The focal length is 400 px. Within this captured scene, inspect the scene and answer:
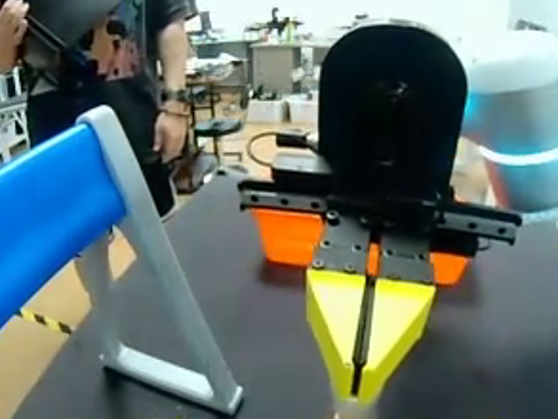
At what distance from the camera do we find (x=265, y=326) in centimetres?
44.4

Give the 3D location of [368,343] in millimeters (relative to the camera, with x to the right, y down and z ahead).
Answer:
(29, 44, 125)

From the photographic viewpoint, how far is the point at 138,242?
28.1cm

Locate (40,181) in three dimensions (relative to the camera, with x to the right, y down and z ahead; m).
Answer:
(-0.142, -0.022, 0.211)

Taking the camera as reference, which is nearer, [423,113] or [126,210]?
[423,113]

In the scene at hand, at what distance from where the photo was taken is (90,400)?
0.35 meters

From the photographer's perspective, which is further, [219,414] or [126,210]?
[219,414]

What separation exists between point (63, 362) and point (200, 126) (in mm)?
2317

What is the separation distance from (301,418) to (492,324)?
0.26 m

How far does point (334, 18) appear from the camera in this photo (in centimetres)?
473.2

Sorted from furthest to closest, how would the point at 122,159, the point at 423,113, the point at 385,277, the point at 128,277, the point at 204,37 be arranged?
the point at 204,37 → the point at 128,277 → the point at 122,159 → the point at 423,113 → the point at 385,277

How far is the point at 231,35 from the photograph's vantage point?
5.19 metres

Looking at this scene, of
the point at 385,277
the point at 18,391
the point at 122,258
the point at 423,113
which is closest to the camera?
the point at 385,277

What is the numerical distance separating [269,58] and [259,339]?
369.2cm

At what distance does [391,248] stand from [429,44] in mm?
90

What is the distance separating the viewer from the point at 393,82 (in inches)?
6.56

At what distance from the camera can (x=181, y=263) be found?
1.834 ft

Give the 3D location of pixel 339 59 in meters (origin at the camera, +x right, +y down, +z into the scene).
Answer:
(0.025, -0.067, 0.169)

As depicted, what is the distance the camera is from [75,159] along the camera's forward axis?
0.24m

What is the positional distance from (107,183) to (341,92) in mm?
168

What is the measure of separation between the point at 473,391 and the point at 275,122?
351.2cm

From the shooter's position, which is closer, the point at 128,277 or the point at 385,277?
the point at 385,277

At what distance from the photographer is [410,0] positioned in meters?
4.38
